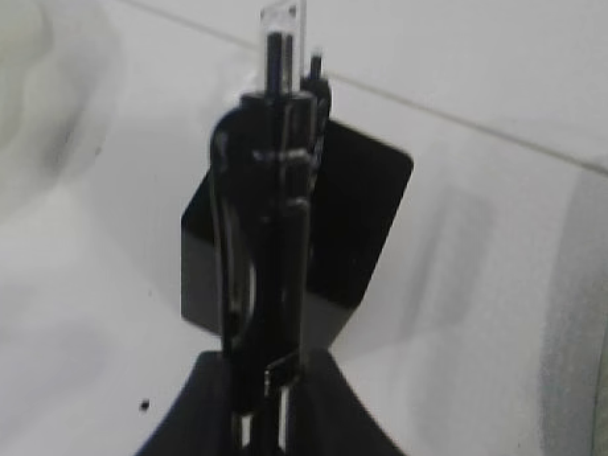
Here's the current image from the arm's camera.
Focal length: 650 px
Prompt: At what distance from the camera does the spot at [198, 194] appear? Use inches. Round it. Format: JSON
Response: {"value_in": 10}

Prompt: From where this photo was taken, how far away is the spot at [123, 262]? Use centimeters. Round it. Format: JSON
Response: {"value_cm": 34}

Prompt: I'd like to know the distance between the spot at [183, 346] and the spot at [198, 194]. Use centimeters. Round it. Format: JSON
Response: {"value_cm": 11}

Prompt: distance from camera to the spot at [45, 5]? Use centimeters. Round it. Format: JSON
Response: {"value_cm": 40}

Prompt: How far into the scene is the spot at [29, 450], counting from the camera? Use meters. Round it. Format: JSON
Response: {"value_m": 0.29}

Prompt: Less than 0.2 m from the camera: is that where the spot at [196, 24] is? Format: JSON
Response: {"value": false}

